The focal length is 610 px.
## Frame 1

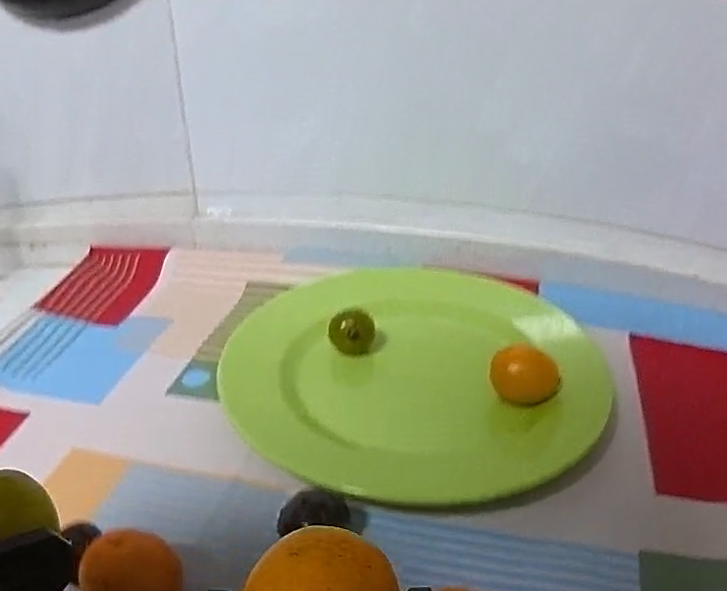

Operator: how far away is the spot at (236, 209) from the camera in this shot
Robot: The depth at the spot at (236, 209) is 485 mm.
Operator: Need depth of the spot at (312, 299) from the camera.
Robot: The spot at (312, 299) has a depth from the camera of 401 mm.
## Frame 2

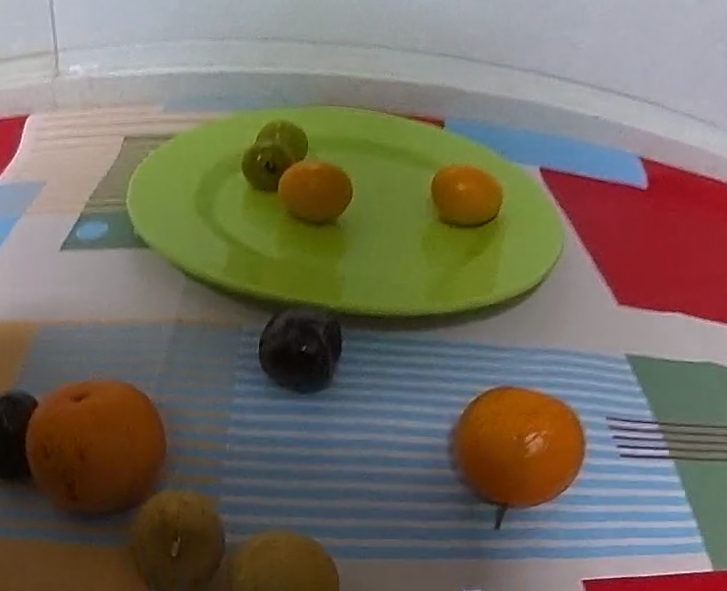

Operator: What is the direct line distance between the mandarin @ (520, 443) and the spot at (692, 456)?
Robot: As the crow flies, the mandarin @ (520, 443) to the spot at (692, 456) is 103 mm.
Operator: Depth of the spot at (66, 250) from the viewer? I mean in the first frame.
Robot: The photo places the spot at (66, 250) at a depth of 525 mm.
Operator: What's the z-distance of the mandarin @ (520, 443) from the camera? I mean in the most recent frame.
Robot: From where the picture was taken, the mandarin @ (520, 443) is about 166 mm away.
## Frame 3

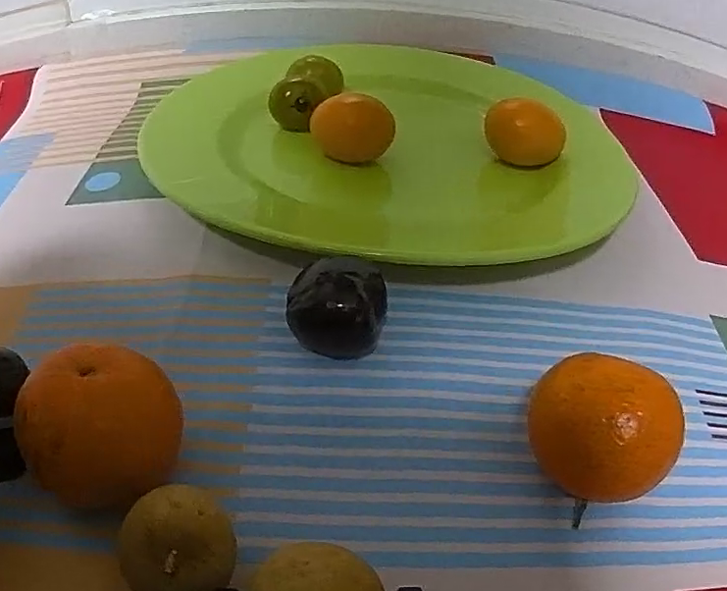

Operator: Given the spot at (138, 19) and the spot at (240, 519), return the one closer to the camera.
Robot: Of the spot at (138, 19) and the spot at (240, 519), the shallower in depth is the spot at (240, 519).
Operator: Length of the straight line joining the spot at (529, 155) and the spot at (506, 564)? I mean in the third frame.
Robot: The 3D distance between the spot at (529, 155) and the spot at (506, 564) comes to 186 mm.
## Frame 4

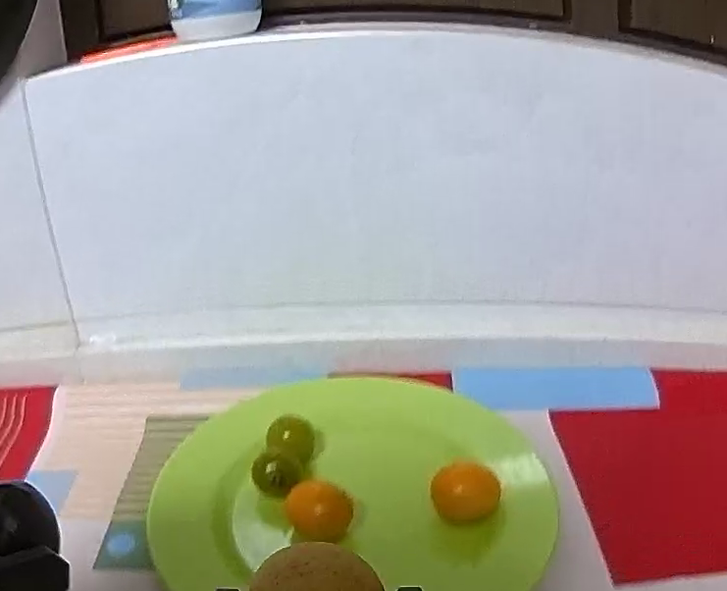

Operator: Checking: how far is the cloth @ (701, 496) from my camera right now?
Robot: The camera is separated from the cloth @ (701, 496) by 323 mm.
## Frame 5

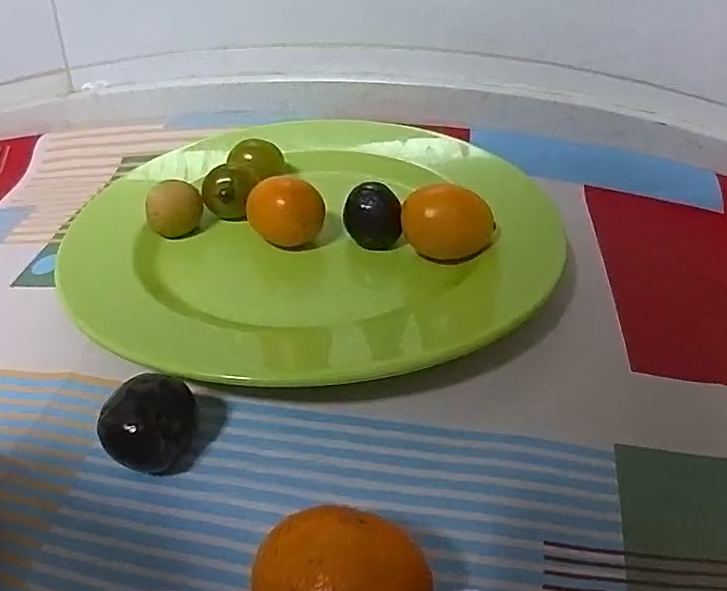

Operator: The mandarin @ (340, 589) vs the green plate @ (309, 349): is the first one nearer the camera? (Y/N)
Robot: Y.
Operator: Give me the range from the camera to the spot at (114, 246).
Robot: The photo places the spot at (114, 246) at a depth of 254 mm.
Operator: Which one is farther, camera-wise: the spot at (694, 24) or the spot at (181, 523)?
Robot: For the spot at (694, 24) versus the spot at (181, 523), the deeper object is the spot at (694, 24).
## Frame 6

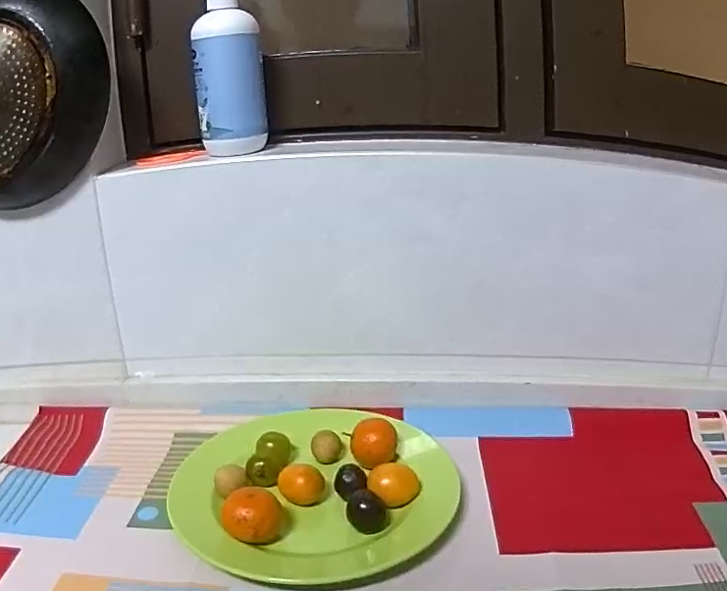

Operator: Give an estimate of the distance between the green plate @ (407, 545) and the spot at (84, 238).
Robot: The actual distance between the green plate @ (407, 545) and the spot at (84, 238) is close to 404 mm.
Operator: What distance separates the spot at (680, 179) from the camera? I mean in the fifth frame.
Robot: The distance between the lens and the spot at (680, 179) is 329 mm.
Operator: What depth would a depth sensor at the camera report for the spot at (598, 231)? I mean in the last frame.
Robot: The distance between the lens and the spot at (598, 231) is 513 mm.
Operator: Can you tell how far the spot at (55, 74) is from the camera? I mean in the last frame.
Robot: The range from the camera to the spot at (55, 74) is 442 mm.
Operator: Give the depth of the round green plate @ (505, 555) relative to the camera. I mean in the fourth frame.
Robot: Seen from the camera, the round green plate @ (505, 555) lies at a depth of 271 mm.
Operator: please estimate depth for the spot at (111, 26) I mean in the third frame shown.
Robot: The spot at (111, 26) is at a depth of 348 mm.
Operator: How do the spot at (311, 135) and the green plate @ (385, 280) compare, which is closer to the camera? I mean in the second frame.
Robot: Checking the spot at (311, 135) against the green plate @ (385, 280), the one with less depth is the green plate @ (385, 280).
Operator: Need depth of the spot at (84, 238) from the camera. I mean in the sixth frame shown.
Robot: The spot at (84, 238) has a depth from the camera of 533 mm.
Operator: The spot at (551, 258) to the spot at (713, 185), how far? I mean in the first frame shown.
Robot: The spot at (551, 258) and the spot at (713, 185) sit about 136 mm from each other.
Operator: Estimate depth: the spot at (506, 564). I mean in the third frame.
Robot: Measured from the camera, the spot at (506, 564) is 131 mm away.
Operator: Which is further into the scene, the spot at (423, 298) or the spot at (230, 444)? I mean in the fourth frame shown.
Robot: Of the spot at (423, 298) and the spot at (230, 444), the more remote from the camera is the spot at (423, 298).
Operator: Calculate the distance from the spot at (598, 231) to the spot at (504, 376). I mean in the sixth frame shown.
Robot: The Euclidean distance from the spot at (598, 231) to the spot at (504, 376) measures 161 mm.
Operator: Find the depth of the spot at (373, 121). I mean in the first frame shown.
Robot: The spot at (373, 121) sits 427 mm from the camera.
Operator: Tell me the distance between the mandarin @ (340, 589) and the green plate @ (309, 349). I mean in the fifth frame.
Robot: Between the mandarin @ (340, 589) and the green plate @ (309, 349), the distance is 97 mm.
